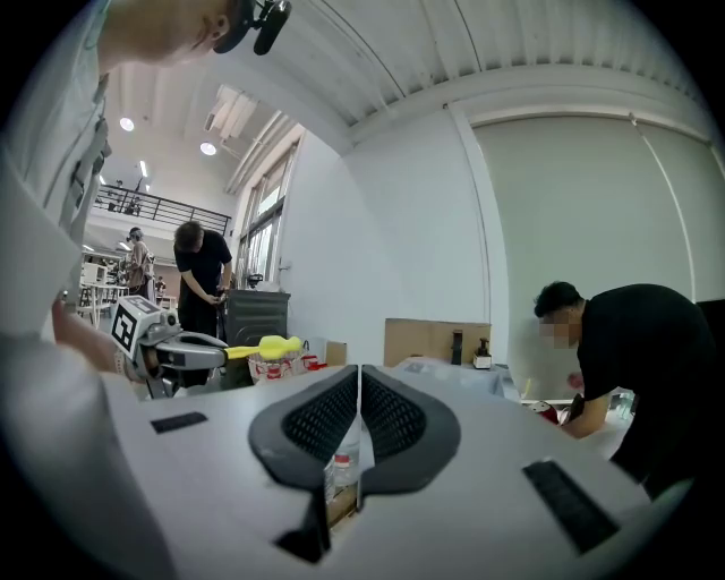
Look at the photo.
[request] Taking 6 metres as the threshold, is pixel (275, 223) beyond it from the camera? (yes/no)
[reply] No
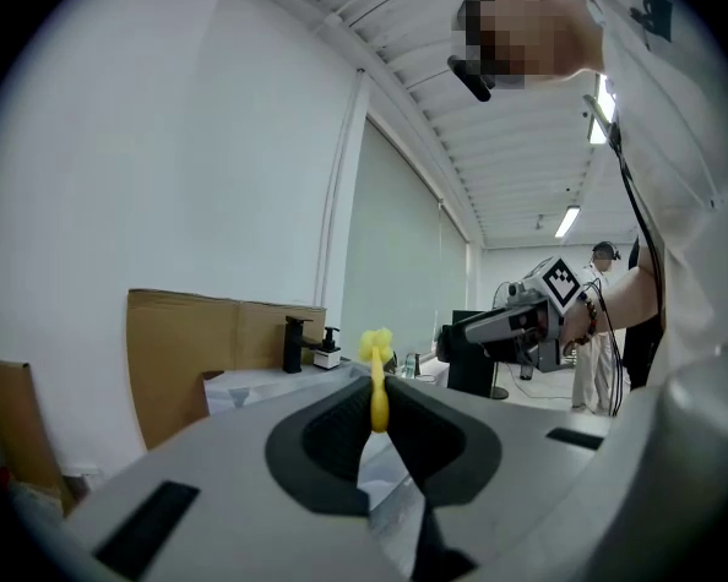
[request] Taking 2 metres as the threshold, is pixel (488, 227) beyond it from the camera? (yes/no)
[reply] Yes
